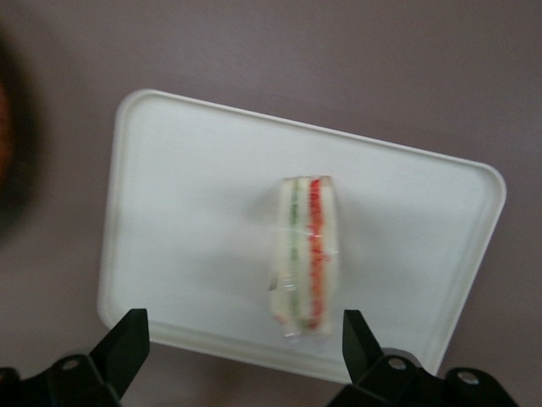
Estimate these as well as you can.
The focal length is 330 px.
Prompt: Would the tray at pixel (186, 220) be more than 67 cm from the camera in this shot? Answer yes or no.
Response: No

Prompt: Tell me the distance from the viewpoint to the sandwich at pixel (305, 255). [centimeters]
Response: 29 cm

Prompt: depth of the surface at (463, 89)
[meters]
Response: 0.30 m

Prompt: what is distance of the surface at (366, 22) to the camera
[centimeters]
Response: 30 cm

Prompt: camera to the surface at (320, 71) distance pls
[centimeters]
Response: 31 cm

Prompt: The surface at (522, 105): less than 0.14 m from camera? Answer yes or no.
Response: No

